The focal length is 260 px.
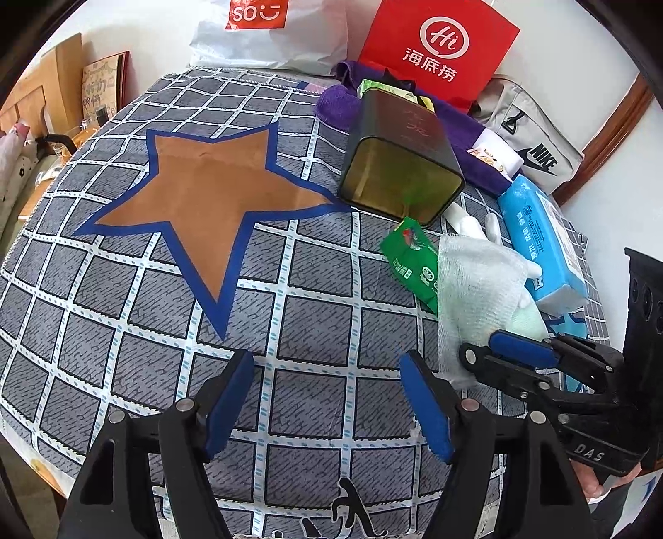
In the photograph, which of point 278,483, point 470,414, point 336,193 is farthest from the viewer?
point 336,193

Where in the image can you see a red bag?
[435, 49]

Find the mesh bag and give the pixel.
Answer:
(477, 289)

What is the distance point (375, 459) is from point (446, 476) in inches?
2.21

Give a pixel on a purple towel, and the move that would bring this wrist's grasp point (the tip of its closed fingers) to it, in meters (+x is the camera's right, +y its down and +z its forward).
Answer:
(459,137), offset (0.223, -0.290, 0.203)

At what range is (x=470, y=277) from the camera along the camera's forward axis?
0.151m

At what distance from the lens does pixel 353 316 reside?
0.464 feet

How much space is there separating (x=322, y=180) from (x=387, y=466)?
0.648 ft

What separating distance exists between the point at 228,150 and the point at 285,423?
0.196 m

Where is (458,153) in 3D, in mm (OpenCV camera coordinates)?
(149, -153, 232)

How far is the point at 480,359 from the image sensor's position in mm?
135

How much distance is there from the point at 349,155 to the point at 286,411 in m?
0.166

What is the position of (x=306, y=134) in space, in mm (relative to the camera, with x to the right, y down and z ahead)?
(-20, -141, 205)

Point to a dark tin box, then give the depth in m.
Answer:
(398,166), 0.148 m

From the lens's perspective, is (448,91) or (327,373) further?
(448,91)

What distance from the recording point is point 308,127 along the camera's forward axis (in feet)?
0.691

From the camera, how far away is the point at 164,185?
5.68 inches

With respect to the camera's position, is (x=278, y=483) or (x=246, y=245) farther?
(x=246, y=245)

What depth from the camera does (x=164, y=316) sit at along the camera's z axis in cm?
11.4

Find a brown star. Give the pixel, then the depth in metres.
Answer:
(206,182), 0.154 metres

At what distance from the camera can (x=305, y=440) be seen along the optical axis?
0.355 ft

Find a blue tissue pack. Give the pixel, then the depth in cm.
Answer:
[538,244], 19.8 cm

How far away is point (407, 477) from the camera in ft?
0.356
